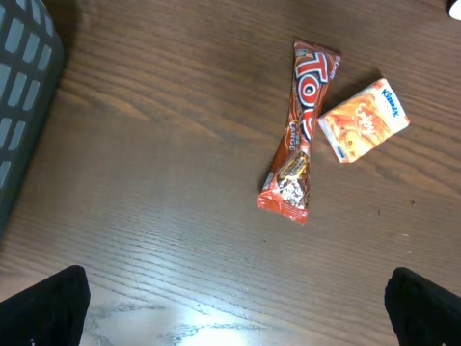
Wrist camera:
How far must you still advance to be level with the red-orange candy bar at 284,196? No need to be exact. Roughly 19 centimetres
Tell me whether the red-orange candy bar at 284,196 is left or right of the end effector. Right
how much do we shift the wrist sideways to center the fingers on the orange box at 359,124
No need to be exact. 12 centimetres to the right
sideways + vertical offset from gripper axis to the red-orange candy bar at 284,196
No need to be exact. 5 centimetres to the right, then 8 centimetres down
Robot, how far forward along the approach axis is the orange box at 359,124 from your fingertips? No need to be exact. Roughly 22 centimetres
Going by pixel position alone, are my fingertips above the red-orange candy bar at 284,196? No
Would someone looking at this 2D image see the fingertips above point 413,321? Yes
